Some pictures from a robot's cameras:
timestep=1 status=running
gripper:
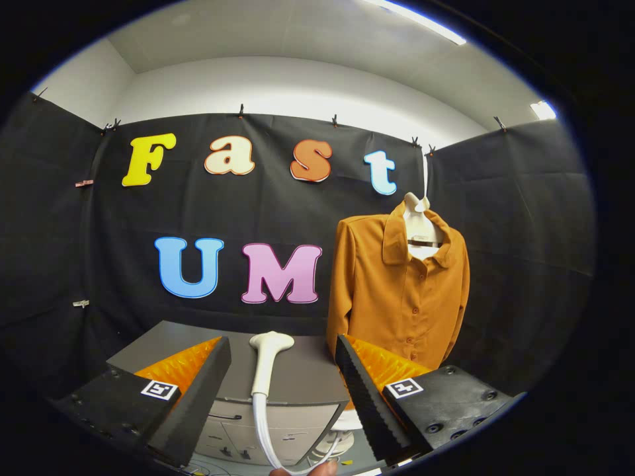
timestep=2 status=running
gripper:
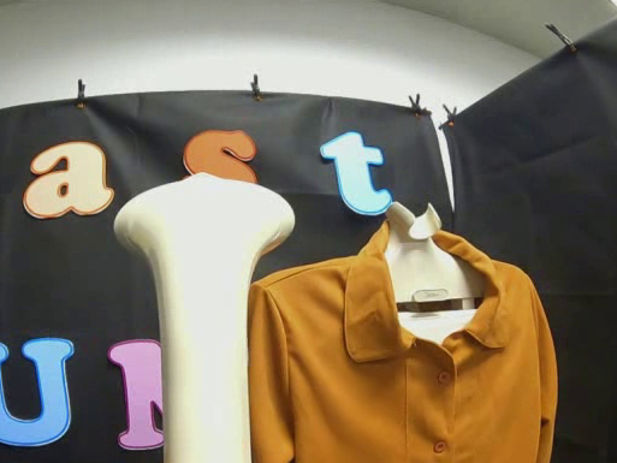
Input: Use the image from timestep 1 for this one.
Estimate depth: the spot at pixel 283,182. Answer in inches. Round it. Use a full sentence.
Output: In camera coordinates, the spot at pixel 283,182 has a depth of 38 inches.
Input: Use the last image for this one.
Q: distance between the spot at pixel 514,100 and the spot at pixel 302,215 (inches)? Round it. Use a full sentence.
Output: As the crow flies, the spot at pixel 514,100 to the spot at pixel 302,215 is 30 inches.
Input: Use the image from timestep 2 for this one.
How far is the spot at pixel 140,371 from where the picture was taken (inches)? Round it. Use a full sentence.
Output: The spot at pixel 140,371 sits 30 inches from the camera.
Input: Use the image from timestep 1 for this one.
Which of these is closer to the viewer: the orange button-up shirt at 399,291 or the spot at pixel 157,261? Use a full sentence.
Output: Of the orange button-up shirt at 399,291 and the spot at pixel 157,261, the lower depth value goes to the orange button-up shirt at 399,291.
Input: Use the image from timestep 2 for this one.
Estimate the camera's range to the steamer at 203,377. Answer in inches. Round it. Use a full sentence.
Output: The camera is separated from the steamer at 203,377 by 4 inches.
